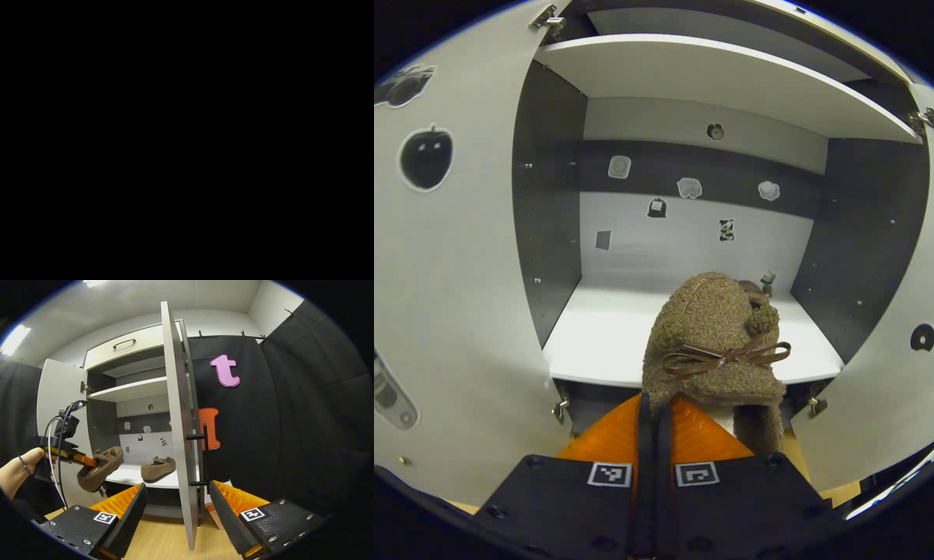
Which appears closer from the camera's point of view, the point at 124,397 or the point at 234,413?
the point at 124,397

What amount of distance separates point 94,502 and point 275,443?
1.141 m

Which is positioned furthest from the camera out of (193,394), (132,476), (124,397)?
(124,397)

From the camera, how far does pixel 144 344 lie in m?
0.461

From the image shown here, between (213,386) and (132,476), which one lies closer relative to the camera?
(132,476)

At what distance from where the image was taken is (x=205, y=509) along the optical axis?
41.9 centimetres

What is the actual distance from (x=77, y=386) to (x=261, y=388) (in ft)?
3.561

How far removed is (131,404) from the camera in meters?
0.777

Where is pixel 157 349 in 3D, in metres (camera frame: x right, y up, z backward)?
(-0.118, 0.338, -0.476)

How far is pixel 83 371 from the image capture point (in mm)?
469

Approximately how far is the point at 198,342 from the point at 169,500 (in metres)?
1.262

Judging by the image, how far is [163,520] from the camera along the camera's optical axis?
57.3cm

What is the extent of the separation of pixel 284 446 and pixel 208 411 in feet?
2.025

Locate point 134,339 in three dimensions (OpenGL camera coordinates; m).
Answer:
(-0.219, 0.403, -0.452)

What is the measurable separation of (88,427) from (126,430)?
0.284 meters

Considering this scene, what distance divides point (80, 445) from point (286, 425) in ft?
3.893

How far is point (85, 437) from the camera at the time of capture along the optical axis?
481mm

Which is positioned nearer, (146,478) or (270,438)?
(146,478)

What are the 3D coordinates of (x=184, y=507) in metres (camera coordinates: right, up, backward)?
(0.000, -0.172, -0.187)

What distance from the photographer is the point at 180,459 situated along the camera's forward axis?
183 millimetres

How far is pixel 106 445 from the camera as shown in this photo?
2.079 ft

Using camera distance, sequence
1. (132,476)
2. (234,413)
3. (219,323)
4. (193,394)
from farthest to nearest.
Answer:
(219,323) → (234,413) → (132,476) → (193,394)

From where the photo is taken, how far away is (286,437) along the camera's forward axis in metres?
0.726
